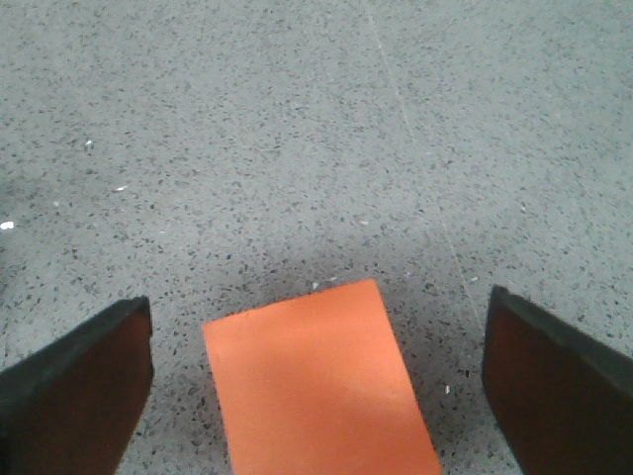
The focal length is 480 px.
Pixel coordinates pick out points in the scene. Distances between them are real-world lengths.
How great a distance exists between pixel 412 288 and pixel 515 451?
140 mm

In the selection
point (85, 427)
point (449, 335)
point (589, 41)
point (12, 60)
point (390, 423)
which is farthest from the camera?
point (589, 41)

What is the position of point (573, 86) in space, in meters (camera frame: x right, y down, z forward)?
(0.155, -0.078, 0.296)

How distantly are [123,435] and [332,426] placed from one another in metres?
0.072

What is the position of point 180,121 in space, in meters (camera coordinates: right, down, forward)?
(-0.073, -0.050, 0.260)

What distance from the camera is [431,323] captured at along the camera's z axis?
0.222 m

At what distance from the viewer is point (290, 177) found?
0.821 feet

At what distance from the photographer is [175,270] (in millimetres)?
222

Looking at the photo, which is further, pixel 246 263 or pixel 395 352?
pixel 246 263

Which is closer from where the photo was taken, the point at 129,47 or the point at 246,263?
the point at 246,263

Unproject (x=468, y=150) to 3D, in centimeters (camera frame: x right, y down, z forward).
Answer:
(8.3, -3.6, 26.8)

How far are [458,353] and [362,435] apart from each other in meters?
0.089

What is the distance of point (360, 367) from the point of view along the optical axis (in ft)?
0.495

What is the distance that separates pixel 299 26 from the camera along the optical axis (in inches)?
11.81

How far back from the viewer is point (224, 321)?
0.507ft

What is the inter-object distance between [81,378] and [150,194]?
0.175 metres

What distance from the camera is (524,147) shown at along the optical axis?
272mm

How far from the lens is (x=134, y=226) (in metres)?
0.230

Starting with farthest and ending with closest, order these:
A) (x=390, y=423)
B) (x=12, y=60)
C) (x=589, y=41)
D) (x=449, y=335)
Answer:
(x=589, y=41) > (x=12, y=60) > (x=449, y=335) > (x=390, y=423)

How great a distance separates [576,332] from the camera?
0.080m

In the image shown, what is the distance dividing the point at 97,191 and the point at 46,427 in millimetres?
190

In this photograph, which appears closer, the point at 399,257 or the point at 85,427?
the point at 85,427
